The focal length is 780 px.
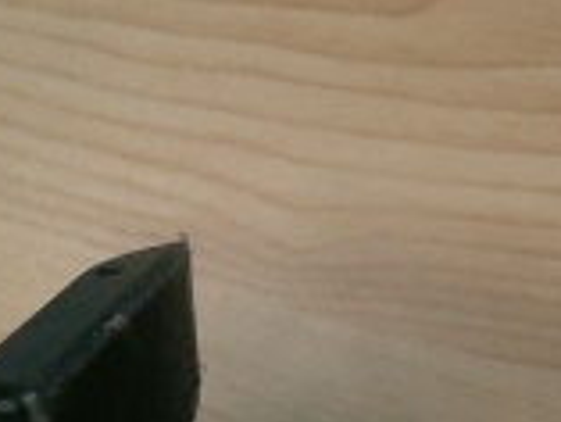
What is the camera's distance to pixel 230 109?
0.159 meters

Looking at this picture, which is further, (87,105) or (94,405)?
(87,105)

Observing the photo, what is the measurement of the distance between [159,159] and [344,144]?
0.116ft

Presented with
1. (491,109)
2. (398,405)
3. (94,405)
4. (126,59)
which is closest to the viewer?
(94,405)

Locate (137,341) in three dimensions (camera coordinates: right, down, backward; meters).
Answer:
(-0.014, 0.013, -0.080)

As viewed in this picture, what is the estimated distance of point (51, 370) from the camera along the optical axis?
0.069m

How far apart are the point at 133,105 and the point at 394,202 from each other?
5.9cm

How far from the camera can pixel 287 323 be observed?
0.128 meters

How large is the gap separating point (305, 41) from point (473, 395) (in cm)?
8.7

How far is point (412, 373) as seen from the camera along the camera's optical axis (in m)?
0.118

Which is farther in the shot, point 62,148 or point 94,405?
point 62,148

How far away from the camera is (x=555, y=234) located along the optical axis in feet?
0.418

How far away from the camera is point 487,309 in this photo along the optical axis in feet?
0.399

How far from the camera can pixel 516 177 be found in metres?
0.136

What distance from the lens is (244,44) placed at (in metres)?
0.170

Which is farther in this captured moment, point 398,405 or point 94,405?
point 398,405

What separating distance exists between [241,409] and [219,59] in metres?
0.079

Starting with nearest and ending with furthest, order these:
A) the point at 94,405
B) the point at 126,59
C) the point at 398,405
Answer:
1. the point at 94,405
2. the point at 398,405
3. the point at 126,59

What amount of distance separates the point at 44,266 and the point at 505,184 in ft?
0.270

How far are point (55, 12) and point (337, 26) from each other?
0.064m

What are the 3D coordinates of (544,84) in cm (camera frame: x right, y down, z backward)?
(5.2, -2.5, -14.9)

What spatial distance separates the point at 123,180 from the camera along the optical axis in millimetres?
153

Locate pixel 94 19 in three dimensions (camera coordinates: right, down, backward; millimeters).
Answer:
(-40, -42, -184)
